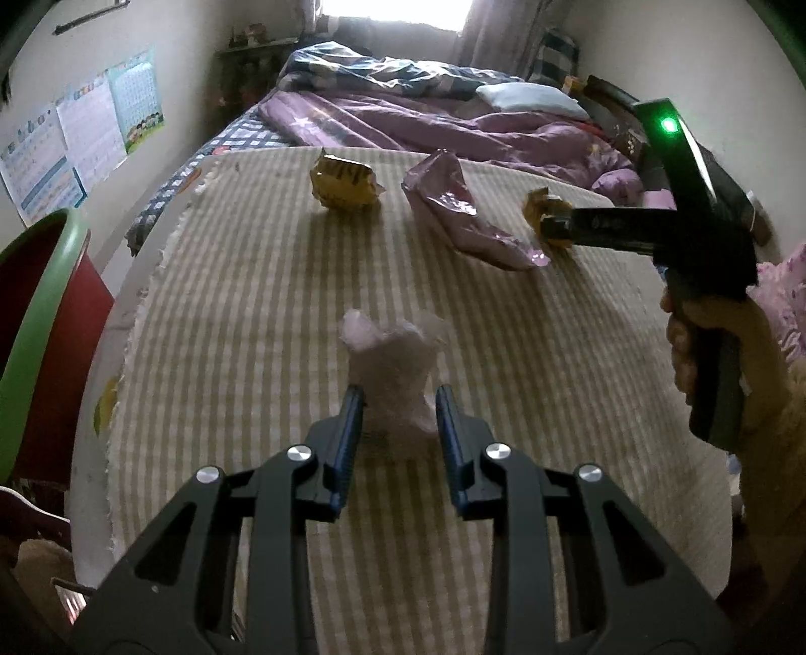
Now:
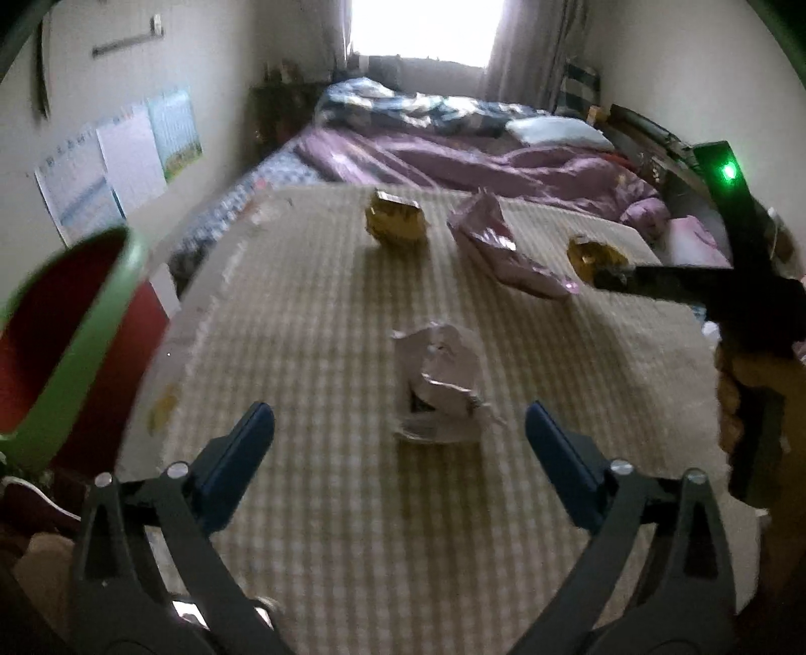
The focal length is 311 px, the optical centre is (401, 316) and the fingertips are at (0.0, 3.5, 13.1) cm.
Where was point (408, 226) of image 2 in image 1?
[357, 189]
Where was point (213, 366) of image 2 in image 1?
[151, 354]
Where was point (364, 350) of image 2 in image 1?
[305, 331]
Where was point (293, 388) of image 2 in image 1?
[230, 376]
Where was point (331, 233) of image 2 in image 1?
[277, 199]
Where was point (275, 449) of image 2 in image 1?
[212, 445]
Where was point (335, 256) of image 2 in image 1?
[279, 224]
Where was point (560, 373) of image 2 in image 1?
[525, 354]
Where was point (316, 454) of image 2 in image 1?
[254, 449]
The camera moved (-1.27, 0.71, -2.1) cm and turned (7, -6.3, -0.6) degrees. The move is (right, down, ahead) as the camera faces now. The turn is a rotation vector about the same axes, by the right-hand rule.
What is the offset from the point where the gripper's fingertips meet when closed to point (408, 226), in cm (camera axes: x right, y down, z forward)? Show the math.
In image 1: (357, 189)
Lens distortion: too large to triangulate
Depth by eye ≈ 24.2 cm
Right of the camera ≈ 0.5 cm
Down from the camera ≈ -7.2 cm
Offset = (right, down, depth) - fingertips = (0.5, -7.2, 24.2) - (0.0, 3.5, 13.1) = (0.5, -10.7, 11.1) cm
Would closing now pinch that exact spot? no
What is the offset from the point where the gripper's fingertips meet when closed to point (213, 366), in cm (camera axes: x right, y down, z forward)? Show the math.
In image 1: (151, 354)
Lens distortion: large, but it has little effect on this depth
Without the rotation = (151, 354) rotated by (-7, 6.3, 0.6) degrees = (198, 387)
Shift in y = 387 - 366 = 21 px
Pixels from centre = 387 - 316 = 71 px
Depth = (focal length · move down - pixels from centre · move ahead) / shift = (311 · 0.71 - 71 · (-2.1)) / 21 = (220.81 - (-149.1)) / 21 = 369.91 / 21 = 17.6 cm
Right of the camera ≈ -12.4 cm
Down from the camera ≈ 3.3 cm
Offset = (right, down, depth) - fingertips = (-12.4, 3.3, 17.6) - (0.0, 3.5, 13.1) = (-12.4, -0.2, 4.5) cm
Would closing now pinch that exact spot? no
